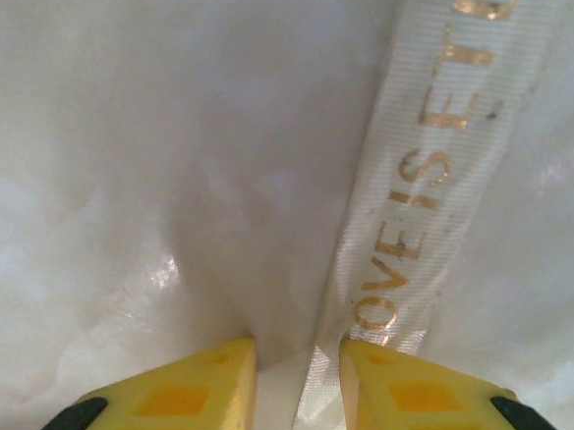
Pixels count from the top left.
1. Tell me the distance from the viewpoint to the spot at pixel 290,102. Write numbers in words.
Seven centimetres
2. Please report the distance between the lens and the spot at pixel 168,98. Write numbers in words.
Seven centimetres
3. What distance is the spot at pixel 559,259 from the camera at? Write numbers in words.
Eight centimetres
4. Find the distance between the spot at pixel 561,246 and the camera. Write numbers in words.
Eight centimetres
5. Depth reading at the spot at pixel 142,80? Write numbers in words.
Six centimetres
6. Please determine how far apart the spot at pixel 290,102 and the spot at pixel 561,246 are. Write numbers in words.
Six centimetres
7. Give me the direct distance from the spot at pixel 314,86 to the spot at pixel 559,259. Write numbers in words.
Six centimetres
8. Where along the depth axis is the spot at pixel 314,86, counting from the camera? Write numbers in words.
Six centimetres
